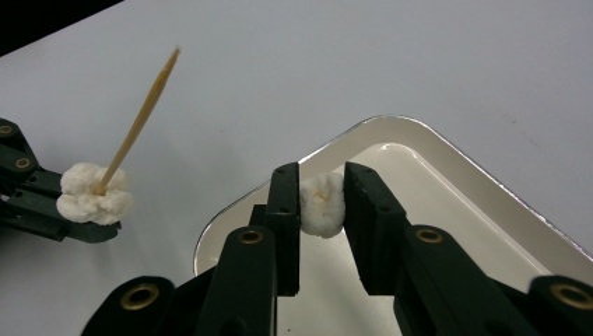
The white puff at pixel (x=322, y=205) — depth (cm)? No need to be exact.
Around 9 cm.

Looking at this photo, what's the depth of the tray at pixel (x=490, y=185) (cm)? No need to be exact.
Approximately 15 cm.

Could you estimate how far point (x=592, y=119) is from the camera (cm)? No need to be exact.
I'd estimate 17 cm.

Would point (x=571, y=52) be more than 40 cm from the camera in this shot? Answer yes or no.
no

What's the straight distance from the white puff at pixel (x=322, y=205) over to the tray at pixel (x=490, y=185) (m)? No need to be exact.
Roughly 0.10 m in a straight line.

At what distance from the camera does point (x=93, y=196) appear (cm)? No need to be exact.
12 cm.

